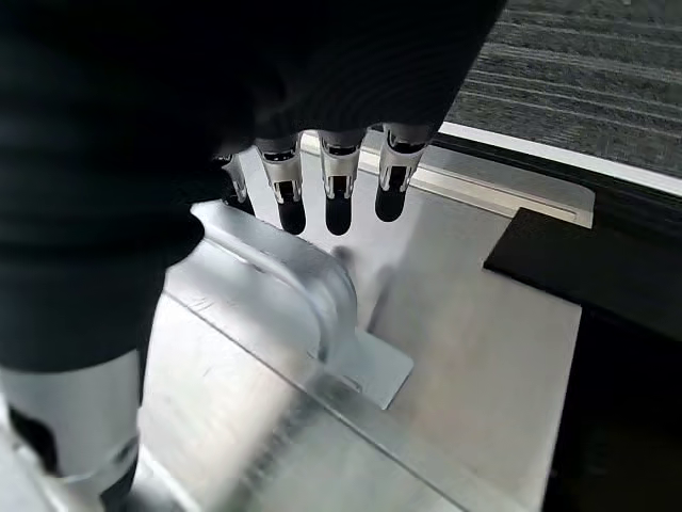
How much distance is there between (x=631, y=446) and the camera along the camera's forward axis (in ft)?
0.41

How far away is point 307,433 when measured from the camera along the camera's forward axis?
109mm

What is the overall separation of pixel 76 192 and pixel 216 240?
6.7 centimetres

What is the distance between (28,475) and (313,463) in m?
0.08

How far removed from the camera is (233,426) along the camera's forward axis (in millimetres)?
112

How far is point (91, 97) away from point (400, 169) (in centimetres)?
10.7

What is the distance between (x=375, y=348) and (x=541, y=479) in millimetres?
68

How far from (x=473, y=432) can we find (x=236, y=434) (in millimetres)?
83

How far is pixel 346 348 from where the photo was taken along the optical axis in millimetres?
127

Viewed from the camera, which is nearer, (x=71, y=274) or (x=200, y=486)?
(x=71, y=274)

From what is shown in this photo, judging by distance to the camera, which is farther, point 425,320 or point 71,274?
point 425,320

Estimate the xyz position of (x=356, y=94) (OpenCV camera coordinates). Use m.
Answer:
(0.007, -0.037, 0.069)

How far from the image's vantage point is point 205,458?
0.10 meters

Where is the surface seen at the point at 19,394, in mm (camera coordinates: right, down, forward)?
(-52, 20, 57)

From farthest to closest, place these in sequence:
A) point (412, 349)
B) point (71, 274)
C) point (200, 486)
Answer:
point (412, 349) > point (200, 486) > point (71, 274)

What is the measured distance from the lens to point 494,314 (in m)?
0.15

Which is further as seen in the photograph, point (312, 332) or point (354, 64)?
point (312, 332)

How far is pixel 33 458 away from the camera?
0.06 metres

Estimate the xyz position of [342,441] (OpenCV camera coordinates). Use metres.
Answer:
(0.006, 0.053, 0.107)

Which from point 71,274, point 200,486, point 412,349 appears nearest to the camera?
point 71,274

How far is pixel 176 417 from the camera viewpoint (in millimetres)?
112

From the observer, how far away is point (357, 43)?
0.192 ft

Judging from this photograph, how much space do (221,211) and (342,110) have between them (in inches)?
2.50
